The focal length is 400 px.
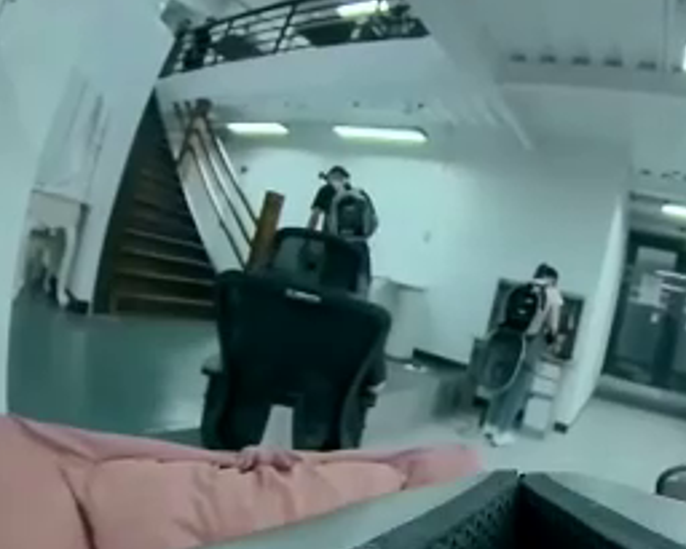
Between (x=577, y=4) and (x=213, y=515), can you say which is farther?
(x=577, y=4)

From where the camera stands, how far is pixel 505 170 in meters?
3.738

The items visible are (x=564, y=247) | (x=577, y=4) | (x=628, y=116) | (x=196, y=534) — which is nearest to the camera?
(x=196, y=534)

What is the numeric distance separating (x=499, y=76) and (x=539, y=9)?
2.417ft

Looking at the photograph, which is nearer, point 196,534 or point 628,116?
point 196,534

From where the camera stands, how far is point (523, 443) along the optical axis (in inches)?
107.62

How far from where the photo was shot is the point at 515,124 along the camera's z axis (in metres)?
3.302

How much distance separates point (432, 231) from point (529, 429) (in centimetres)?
219.6

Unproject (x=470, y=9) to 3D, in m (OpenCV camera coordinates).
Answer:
(0.708, -1.772, 2.309)

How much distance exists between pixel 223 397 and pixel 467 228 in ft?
10.253

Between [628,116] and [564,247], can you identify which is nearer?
[628,116]

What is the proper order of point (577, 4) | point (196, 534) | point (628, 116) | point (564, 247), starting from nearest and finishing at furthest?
1. point (196, 534)
2. point (577, 4)
3. point (628, 116)
4. point (564, 247)

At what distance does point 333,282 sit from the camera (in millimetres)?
1314

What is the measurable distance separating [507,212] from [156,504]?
3812 mm

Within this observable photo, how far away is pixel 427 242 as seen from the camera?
4.146 meters

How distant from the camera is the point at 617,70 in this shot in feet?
7.147

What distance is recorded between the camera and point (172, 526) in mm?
374

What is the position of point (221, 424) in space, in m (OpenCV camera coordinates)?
(-0.420, 0.483, 1.365)

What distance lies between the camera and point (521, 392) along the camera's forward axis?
277.1 centimetres

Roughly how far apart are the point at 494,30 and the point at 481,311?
246.8 centimetres

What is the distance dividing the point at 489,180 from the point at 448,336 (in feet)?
5.364

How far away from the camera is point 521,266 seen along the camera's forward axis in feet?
11.503

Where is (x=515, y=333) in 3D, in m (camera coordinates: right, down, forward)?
(1.255, 0.452, 2.792)
